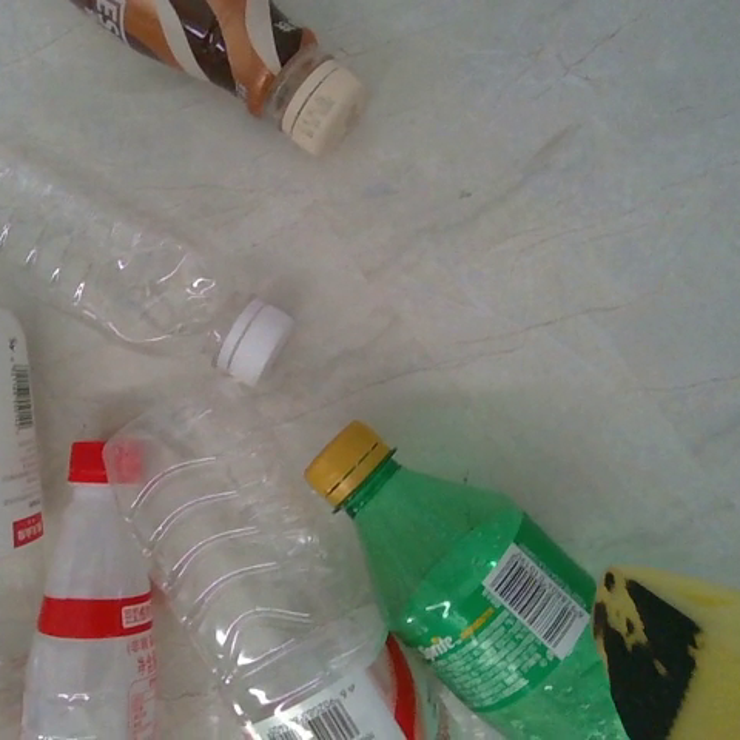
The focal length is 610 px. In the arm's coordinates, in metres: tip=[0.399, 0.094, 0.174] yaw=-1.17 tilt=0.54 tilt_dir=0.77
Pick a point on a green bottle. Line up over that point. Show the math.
Green bottle: pixel (489, 602)
Spot straight below the gripper: (361, 487)
Error right in the image ≈ 0.039 m
Error up in the image ≈ -0.031 m
Image right, in the arm's axes = (cos(yaw), sin(yaw)) = (cos(-1.17), sin(-1.17)) = (0.390, -0.921)
Image up, in the arm's axes = (-sin(yaw), cos(yaw)) = (0.921, 0.390)
Move = error right × image right + error up × image up = 0.039 × (0.390, -0.921) + (-0.031) × (0.921, 0.390) = (-0.013, -0.048) m
Target = tip + move = (0.399, 0.094) + (-0.013, -0.048) = (0.386, 0.046) m
Distance to move = √((-0.013)² + (-0.048)²) = 0.050 m
Lined up before moving (within 0.02 m)? 0.050 ≥ 0.02, so no
